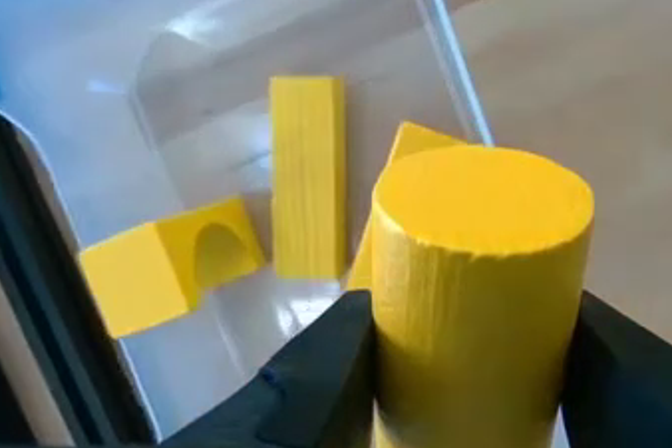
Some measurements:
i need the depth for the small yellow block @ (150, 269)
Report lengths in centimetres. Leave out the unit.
19.6
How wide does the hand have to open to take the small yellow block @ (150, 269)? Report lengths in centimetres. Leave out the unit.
3.0
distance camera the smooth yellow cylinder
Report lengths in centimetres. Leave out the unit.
8.3
